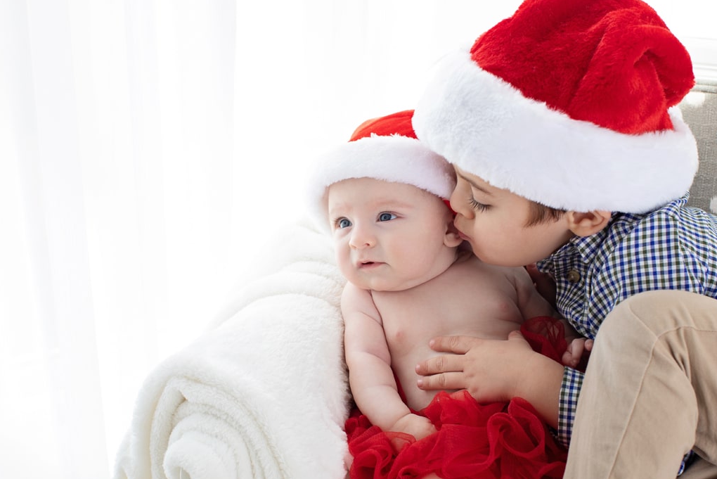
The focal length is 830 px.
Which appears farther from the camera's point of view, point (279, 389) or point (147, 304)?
point (147, 304)

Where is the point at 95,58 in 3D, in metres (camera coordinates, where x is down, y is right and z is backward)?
(-0.25, -0.36, -1.19)

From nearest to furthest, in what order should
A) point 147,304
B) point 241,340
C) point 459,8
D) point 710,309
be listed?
point 710,309 → point 241,340 → point 147,304 → point 459,8

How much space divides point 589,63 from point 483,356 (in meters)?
0.38

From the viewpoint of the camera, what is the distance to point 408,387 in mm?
1141

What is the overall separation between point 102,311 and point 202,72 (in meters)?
0.39

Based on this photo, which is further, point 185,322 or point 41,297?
point 185,322

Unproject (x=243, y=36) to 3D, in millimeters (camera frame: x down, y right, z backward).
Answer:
(-331, -187, -1398)

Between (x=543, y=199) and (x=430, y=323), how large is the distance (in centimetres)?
27

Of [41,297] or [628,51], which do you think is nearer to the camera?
[628,51]

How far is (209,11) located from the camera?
1282 millimetres

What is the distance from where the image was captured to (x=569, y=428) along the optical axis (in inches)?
38.0

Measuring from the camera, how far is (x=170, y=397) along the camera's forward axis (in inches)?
37.9

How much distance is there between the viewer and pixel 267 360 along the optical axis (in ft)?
3.31

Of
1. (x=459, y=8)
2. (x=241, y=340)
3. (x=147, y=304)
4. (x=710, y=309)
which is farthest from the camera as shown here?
(x=459, y=8)

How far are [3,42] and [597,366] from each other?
84 centimetres

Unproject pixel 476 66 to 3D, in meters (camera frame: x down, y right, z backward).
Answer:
(-0.21, 0.14, -1.01)

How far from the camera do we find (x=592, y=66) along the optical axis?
0.92m

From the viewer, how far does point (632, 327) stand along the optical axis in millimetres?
848

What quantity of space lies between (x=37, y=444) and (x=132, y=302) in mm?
250

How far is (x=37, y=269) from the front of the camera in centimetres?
117

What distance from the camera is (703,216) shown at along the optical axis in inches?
42.0

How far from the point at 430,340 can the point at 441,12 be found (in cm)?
71
